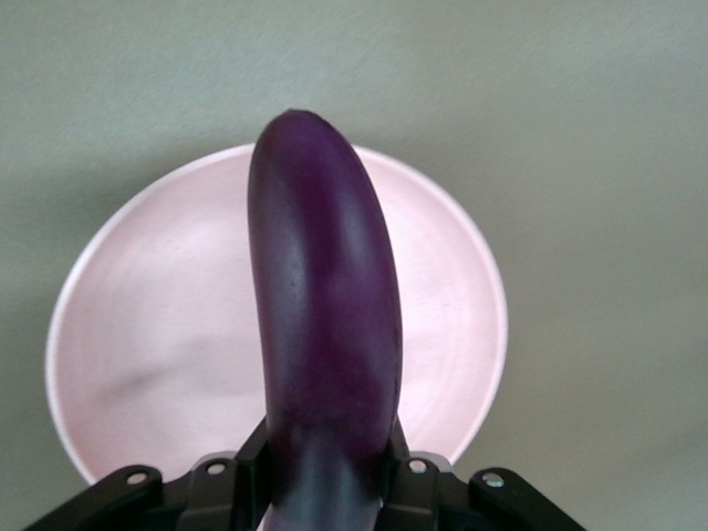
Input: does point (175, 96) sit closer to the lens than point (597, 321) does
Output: yes
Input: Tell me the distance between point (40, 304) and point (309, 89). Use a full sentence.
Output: The real-world distance between point (40, 304) and point (309, 89) is approximately 0.146 m.
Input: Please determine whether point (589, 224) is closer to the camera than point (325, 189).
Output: no
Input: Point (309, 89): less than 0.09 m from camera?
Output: no
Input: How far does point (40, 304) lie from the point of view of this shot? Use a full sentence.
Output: The picture puts point (40, 304) at a depth of 0.179 m.
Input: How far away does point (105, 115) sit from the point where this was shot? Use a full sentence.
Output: The range from the camera to point (105, 115) is 0.167 m.
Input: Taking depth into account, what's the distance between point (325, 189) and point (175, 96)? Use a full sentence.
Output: distance from point (325, 189) to point (175, 96) is roughly 0.110 m
